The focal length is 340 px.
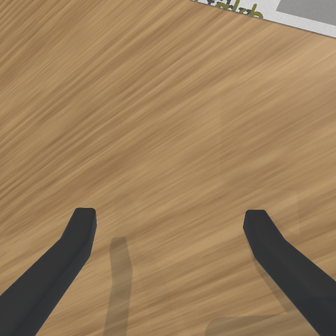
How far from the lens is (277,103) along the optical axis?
141 mm

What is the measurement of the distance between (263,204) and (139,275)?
0.069 metres

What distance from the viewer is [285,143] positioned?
0.140 metres

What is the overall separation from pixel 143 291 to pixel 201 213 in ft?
0.163

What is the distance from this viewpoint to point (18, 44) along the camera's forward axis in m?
0.202

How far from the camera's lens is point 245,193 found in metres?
0.146

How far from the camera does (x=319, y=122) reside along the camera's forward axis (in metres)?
0.135

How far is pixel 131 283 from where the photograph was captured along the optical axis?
6.56 inches

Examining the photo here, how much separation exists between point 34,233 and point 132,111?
0.300 feet

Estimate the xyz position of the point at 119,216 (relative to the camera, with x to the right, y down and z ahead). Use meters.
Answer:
(-0.024, 0.024, 0.170)

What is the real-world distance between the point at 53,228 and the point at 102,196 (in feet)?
0.123

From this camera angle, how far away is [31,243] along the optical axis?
0.635 feet

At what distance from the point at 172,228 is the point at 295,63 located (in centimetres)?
8.8

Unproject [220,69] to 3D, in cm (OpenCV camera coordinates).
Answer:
(2.3, -4.4, 15.1)

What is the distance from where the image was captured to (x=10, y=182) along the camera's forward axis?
7.94 inches

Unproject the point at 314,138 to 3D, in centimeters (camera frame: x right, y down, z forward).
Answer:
(5.7, -1.2, 13.5)

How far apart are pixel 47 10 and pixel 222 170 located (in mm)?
138

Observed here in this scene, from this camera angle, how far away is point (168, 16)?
0.162m
